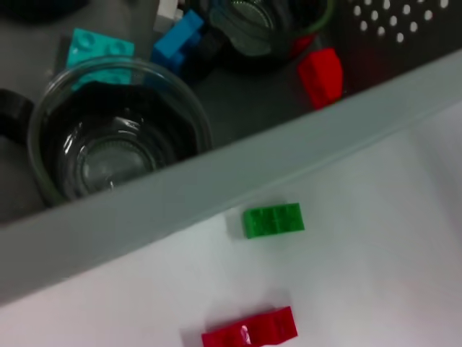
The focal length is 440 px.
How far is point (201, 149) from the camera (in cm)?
19.8
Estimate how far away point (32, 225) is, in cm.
6.6
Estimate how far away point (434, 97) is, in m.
0.100
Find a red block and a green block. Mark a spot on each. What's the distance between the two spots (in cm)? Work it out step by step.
Red block: pixel (271, 328), depth ≈ 22.4 cm
Green block: pixel (283, 218), depth ≈ 24.3 cm
Difference in the image plane ≈ 5.4 cm
Depth difference = 24.3 - 22.4 = 1.9 cm
Straight-line distance = √(difference in the image plane² + depth difference²) = √(5.4² + 1.9²) = 5.7 cm
